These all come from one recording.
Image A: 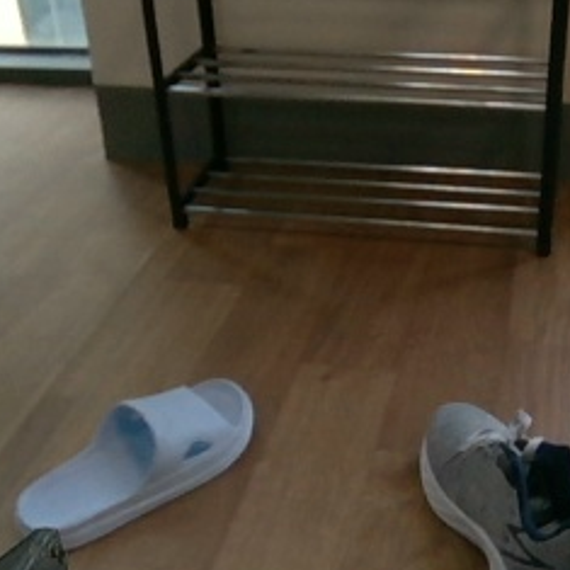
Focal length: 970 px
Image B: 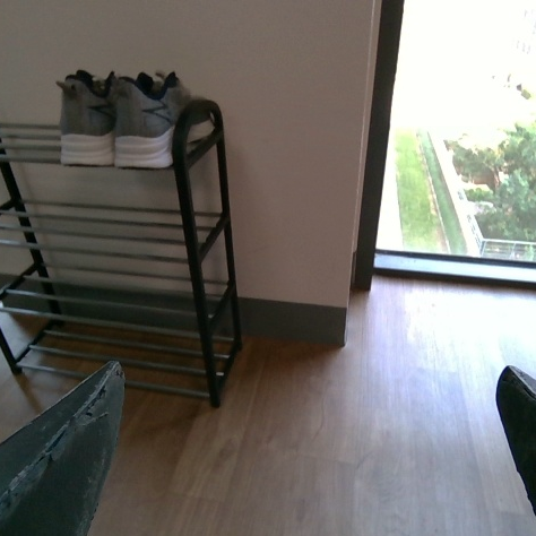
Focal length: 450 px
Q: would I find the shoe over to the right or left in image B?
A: left
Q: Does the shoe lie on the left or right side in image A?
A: right
